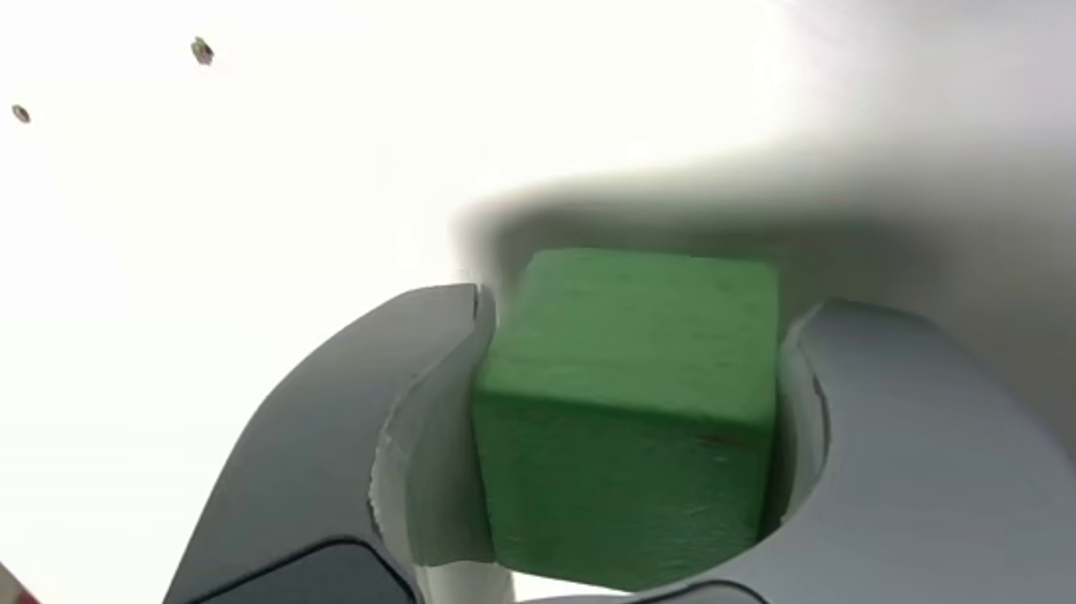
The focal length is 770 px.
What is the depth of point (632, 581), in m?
0.112
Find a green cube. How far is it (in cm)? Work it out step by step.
Position in the image: (630, 414)
Edges: (473, 410), (774, 430)
Apparent size = √((774 − 473)² + (430 − 410)²) = 302 px
Real size ≈ 3.8 cm
Depth = focal length × real size ÷ apparent size = 770 × 3.8 ÷ 302 = 9.7 cm
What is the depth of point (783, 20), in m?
0.111
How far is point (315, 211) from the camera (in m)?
0.163
